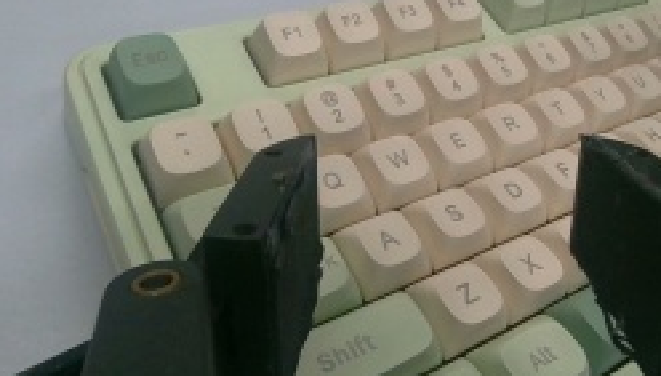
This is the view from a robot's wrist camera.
Estimate the distance from the camera to the point at [198, 4]. I need it in centimetres.
22.0
Is the point at [371, 196] farther from the camera than the point at [337, 350], or is it the other way around?
point at [371, 196]
Is the distance from the camera to the point at [123, 244] greater than the distance to the point at [297, 212]?
Yes
How far is the point at [411, 76] from where the picture was taken? I need it in centimetres.
16.0
Is distance camera to the point at [131, 206] smaller than 8 cm?
No
How much distance lies between the point at [131, 206] and the point at [411, 76], point to point? I need it in centimetres.
8.0
